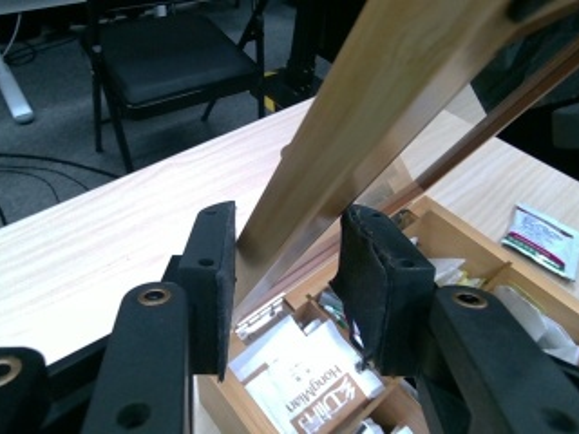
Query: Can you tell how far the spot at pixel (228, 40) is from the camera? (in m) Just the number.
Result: 1.124
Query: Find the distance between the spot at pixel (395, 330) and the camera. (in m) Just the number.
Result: 0.081
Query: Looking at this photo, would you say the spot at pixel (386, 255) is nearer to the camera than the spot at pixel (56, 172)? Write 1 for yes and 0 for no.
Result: 1
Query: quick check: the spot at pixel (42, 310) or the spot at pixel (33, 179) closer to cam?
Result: spot at pixel (42, 310)
